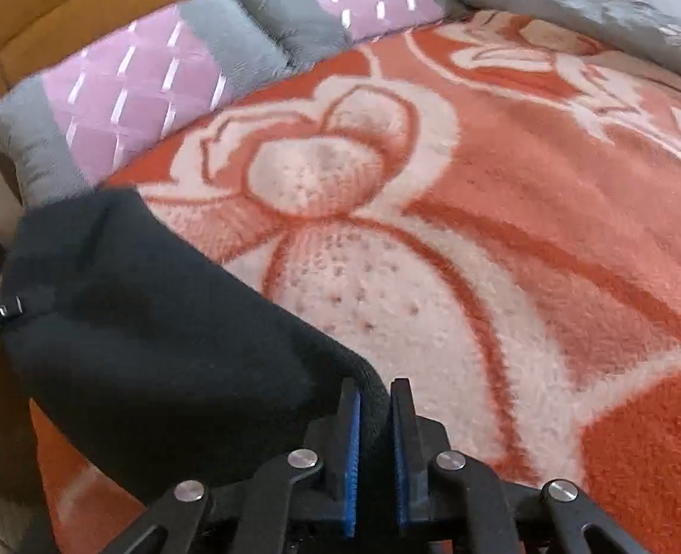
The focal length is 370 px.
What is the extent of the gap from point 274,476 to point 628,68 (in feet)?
2.75

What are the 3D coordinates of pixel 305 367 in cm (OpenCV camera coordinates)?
(-1.4, 3.5, 13.9)

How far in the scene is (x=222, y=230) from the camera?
375mm

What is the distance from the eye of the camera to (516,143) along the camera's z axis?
14.13 inches

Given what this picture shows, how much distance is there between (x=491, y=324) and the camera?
23.3 centimetres

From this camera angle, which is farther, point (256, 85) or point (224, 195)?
point (256, 85)

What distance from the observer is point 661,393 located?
6.29 inches

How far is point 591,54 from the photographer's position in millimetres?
529

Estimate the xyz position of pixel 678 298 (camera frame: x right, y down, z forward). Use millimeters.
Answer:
(259, 13, 194)

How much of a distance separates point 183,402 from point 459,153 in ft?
1.16

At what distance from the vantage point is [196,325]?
0.498 ft

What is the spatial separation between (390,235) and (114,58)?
0.71m

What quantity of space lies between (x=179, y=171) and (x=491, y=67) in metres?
0.54

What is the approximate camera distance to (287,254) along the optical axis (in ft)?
1.06

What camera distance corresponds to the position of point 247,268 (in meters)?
0.33

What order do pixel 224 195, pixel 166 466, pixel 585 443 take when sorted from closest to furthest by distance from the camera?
pixel 166 466, pixel 585 443, pixel 224 195

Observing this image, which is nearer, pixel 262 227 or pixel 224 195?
pixel 262 227

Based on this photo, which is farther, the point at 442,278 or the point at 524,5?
the point at 524,5

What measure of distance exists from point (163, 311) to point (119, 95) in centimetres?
66.0

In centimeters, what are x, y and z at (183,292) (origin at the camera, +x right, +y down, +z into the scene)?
(-7.5, 0.6, 16.4)

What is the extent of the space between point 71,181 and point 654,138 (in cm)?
91.7

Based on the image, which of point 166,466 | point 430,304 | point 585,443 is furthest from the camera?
point 430,304

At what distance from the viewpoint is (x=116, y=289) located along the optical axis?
0.554ft
